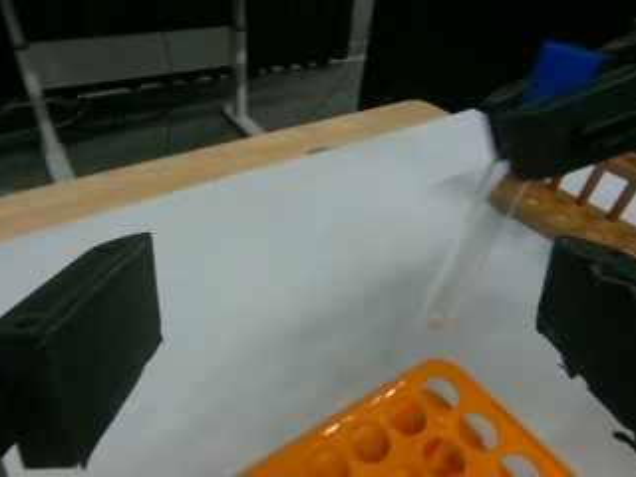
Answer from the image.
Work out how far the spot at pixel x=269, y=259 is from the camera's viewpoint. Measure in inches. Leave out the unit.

13

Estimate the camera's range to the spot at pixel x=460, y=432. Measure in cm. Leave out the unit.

19

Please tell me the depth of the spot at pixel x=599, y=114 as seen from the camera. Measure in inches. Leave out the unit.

5

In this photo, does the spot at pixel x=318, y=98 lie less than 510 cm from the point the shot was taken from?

Yep.

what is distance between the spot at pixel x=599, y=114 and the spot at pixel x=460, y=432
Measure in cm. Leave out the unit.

14

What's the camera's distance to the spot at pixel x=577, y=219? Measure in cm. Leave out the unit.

40

